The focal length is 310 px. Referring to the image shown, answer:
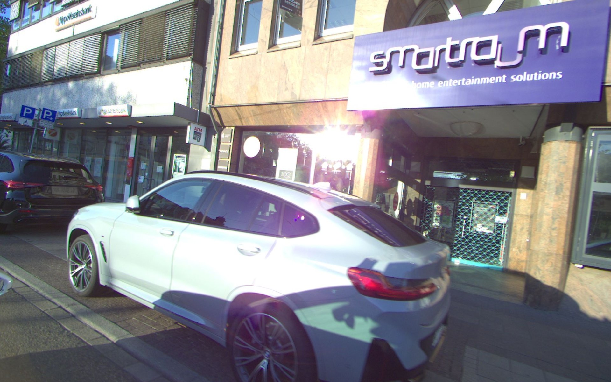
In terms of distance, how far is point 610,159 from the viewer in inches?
200

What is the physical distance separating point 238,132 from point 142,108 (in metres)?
2.92

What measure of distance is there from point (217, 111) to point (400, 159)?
6045 millimetres

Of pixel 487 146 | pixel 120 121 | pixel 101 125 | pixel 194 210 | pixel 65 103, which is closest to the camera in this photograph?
pixel 194 210

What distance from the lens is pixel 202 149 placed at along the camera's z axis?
991 centimetres

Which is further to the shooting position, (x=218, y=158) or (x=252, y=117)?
(x=218, y=158)

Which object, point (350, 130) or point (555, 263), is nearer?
point (555, 263)

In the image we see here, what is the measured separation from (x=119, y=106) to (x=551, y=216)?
11.4 m

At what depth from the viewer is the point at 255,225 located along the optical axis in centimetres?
273

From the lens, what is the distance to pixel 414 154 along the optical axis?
10338 mm

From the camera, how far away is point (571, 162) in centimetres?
529

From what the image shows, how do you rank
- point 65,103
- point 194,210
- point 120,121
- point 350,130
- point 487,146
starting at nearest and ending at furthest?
point 194,210, point 350,130, point 487,146, point 120,121, point 65,103

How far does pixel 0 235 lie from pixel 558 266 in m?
10.4

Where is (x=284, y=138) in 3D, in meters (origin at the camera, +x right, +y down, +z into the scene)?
(-0.88, -2.34, 12.43)

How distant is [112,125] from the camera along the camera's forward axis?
12162mm

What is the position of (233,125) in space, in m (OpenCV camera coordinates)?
(-2.16, -2.09, 9.20)

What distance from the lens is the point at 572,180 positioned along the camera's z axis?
5.25 m

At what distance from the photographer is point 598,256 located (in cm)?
510

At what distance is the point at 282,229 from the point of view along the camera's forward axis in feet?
7.93

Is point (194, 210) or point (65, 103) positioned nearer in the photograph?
point (194, 210)

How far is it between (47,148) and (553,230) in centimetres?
2117

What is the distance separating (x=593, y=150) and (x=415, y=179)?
5.28 meters

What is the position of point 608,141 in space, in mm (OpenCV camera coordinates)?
(4865, -901, 5062)
